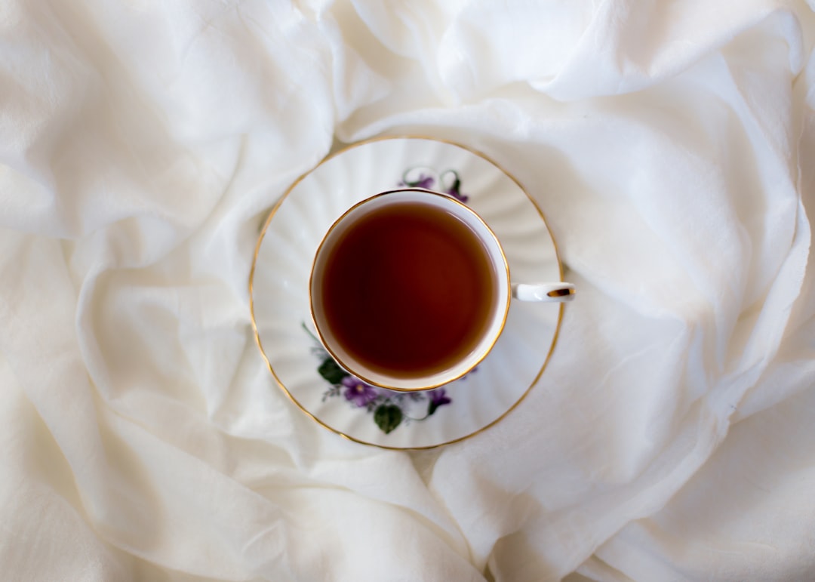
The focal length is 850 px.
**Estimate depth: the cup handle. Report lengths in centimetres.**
32.6

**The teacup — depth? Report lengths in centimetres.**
37.3

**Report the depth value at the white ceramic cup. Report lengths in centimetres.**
35.8

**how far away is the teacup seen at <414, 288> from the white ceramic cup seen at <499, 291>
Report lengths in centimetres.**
3.9

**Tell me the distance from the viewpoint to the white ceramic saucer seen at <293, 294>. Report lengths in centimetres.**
38.1

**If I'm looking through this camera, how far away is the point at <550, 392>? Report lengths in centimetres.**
38.5

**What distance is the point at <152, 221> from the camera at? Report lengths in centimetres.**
37.0

